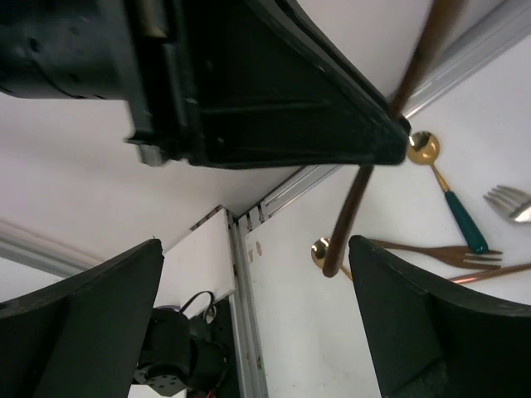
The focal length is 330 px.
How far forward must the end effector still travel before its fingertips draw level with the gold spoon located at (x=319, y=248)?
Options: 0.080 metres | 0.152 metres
0.152 metres

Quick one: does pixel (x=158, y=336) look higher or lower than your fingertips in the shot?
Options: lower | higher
lower

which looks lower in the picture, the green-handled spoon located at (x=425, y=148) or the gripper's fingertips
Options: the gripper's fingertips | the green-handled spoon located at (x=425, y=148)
the gripper's fingertips

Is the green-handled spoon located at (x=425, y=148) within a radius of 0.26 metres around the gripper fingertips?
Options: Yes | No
No

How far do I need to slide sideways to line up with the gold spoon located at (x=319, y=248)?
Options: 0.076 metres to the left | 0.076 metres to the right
0.076 metres to the right

